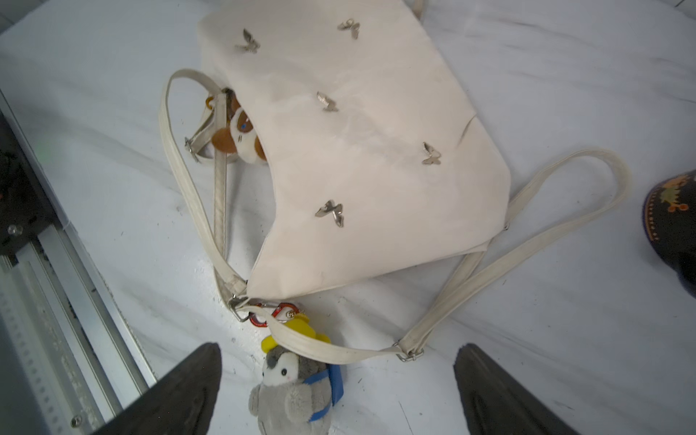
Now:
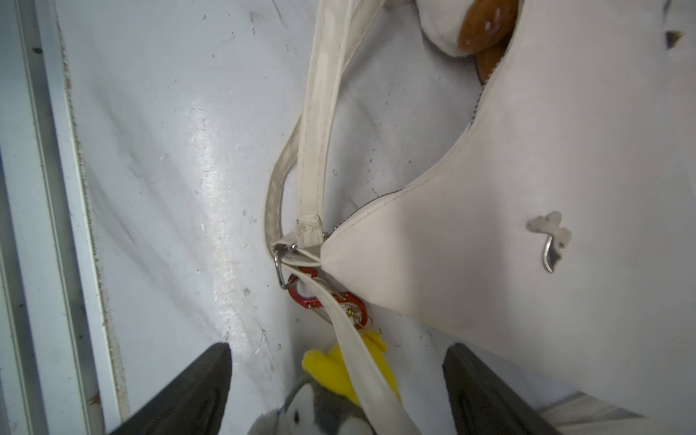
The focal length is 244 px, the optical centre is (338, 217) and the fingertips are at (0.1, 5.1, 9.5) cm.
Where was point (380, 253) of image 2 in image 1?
[276, 269]
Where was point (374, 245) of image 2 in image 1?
[271, 267]
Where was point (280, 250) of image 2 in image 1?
[232, 303]
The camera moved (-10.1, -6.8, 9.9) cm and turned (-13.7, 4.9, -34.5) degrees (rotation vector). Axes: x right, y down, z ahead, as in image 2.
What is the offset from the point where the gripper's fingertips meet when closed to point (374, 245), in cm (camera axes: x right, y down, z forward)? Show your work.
Same point in image 1: (271, 267)
Lens distortion: small
Corrected for the turn = (271, 267) rotated by (13.7, -4.9, 34.5) degrees = (249, 158)
Disparity in x = 249 - 374 = -125 px
Pixels from centre = 249 - 338 = -89 px
Depth = (focal length * move right - pixels from centre * move ahead) / disparity = (244 * (-10.1) - (-89) * 9.9) / (-125) = (-2464.4 - (-881.1)) / (-125) = -1583.3 / (-125) = 12.7 cm
Right of the camera ≈ 1.9 cm
Down from the camera ≈ 1.3 cm
Offset = (right, down, depth) - fingertips = (1.9, 1.3, 12.7) - (0.1, 5.1, 9.5) = (1.8, -3.8, 3.2) cm
Would closing now pinch that exact spot? no
